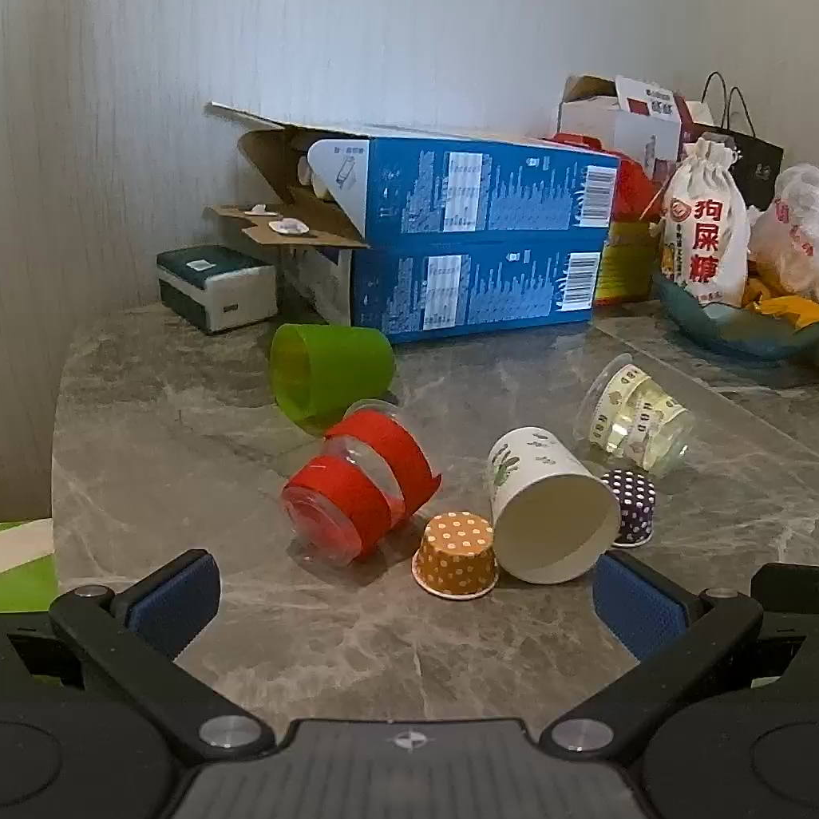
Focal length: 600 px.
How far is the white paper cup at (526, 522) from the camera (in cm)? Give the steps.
Actual size: about 6.6 cm
Edges: (495, 554), (582, 465)
Size in the image = sqrt((582 - 495)^2 + (554 - 465)^2) = 124 px
Depth = focal length * actual size / size in the image = 600 * 6.6 / 124 = 31.9 cm
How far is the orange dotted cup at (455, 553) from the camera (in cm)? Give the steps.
Actual size: about 4.8 cm
Edges: (455, 512), (455, 599)
Size in the image = 599 - 512 = 87 px
Depth = focal length * actual size / size in the image = 600 * 4.8 / 87 = 33.1 cm
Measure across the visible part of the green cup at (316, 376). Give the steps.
Actual size: about 9.8 cm
Edges: (271, 376), (392, 376)
Size in the image = 392 - 271 = 121 px
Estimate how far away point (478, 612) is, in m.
0.307
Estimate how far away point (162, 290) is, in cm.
68.2
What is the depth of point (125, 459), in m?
0.409
